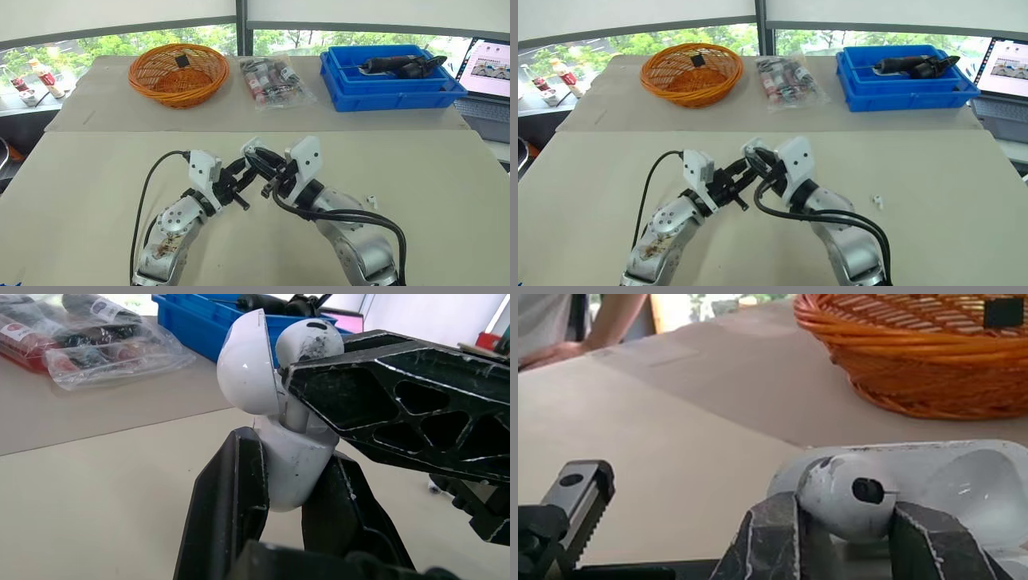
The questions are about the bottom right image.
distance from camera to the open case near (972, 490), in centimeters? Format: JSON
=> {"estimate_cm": 10.8}
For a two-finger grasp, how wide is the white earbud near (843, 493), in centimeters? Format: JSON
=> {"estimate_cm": 1.7}
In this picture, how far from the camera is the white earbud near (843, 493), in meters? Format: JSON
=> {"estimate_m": 0.096}
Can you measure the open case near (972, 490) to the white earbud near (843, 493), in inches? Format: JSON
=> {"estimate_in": 1.1}
